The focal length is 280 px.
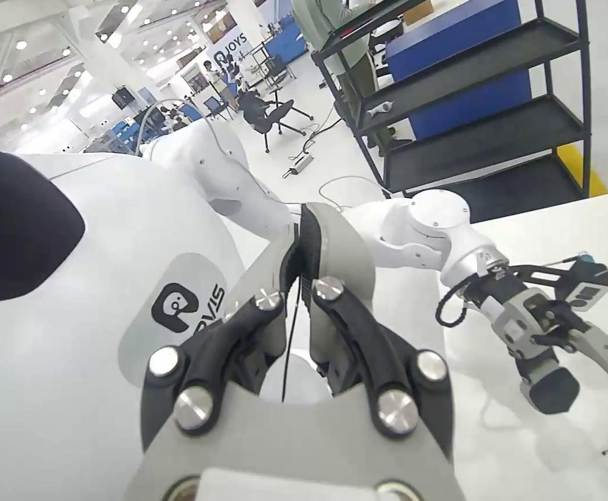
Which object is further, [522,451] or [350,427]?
[522,451]

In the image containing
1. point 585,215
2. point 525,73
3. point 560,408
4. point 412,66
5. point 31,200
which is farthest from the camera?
point 412,66

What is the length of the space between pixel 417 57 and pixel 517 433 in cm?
167.3

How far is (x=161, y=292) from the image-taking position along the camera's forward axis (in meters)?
0.200

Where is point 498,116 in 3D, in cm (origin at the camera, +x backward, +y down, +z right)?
(-133.4, -67.2, 99.2)

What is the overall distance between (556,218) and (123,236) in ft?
2.563

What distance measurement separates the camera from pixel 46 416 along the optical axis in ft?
0.482

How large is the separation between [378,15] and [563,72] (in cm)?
197.0

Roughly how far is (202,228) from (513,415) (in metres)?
0.525

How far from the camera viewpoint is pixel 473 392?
1.563 ft

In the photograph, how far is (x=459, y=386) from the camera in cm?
49.1

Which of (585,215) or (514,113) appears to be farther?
(514,113)

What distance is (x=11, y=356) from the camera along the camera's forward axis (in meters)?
0.143

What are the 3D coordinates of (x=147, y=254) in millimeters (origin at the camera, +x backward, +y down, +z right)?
(-207, 4, -121)

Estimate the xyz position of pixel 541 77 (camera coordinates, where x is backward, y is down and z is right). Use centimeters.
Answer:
(-179.6, -121.4, 169.7)

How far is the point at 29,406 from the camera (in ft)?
0.470

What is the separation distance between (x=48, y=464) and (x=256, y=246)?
7.526ft

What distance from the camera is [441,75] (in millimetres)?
1146

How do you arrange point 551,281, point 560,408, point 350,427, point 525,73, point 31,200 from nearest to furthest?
1. point 350,427
2. point 31,200
3. point 560,408
4. point 551,281
5. point 525,73

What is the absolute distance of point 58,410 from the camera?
15.0cm

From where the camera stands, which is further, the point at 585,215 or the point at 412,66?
the point at 412,66

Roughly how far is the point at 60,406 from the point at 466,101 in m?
1.789

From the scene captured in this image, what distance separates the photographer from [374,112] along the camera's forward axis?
1230 millimetres
